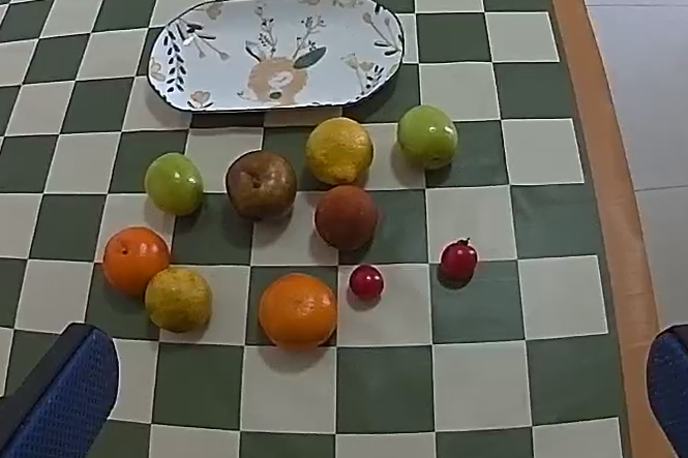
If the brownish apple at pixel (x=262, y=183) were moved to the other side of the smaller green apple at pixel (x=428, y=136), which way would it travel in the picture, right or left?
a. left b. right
b
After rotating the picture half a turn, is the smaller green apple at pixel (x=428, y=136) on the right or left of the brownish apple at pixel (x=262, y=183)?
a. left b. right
a
